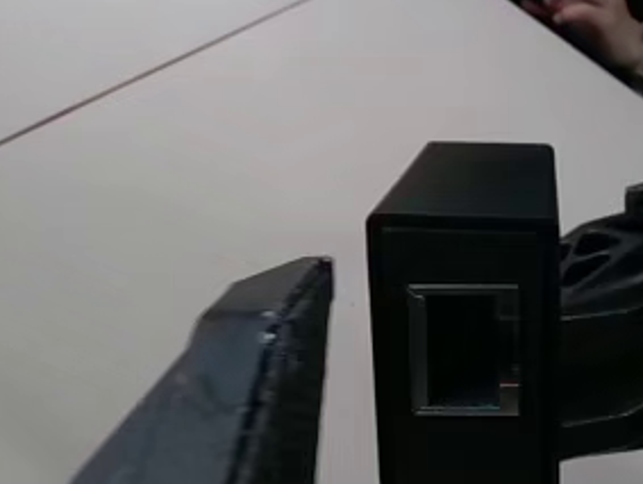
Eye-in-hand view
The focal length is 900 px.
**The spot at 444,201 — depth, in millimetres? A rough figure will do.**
113 mm

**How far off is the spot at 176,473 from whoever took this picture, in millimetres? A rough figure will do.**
67 mm

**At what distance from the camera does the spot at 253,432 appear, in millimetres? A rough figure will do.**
70 mm

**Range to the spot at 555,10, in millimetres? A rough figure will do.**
824 mm

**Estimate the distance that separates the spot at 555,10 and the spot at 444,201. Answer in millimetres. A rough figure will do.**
771 mm

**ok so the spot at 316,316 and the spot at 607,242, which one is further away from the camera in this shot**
the spot at 607,242

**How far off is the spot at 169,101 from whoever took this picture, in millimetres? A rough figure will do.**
361 mm

